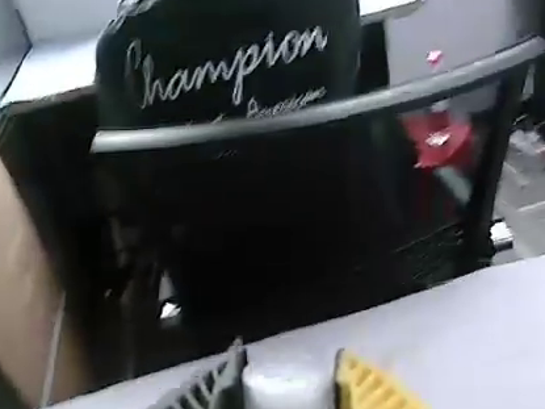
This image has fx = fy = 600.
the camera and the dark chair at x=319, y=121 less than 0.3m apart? No.
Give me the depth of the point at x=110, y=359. 1.46m.
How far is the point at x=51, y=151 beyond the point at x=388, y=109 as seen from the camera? 0.92m.
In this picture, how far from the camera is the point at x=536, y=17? 2.13m.
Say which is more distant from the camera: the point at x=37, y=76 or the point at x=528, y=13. The point at x=528, y=13.
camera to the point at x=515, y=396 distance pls 0.44m.
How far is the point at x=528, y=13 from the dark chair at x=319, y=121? 1.83m.
